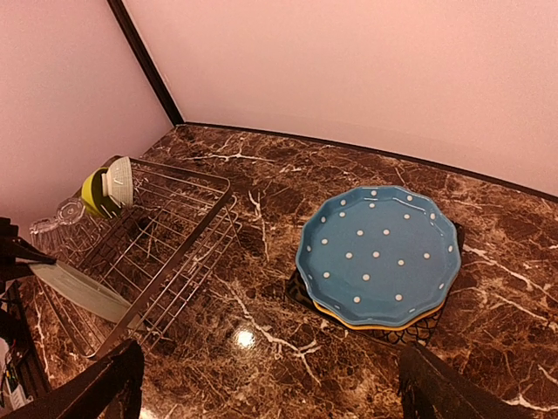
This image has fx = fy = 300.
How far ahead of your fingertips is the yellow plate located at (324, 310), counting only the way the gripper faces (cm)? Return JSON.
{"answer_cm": 17.5}
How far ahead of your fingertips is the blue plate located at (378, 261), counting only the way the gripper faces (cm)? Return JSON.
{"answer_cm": 21.3}
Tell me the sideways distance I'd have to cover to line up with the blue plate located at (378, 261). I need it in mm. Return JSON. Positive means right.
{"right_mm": 126}
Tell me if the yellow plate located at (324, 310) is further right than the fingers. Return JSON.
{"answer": true}
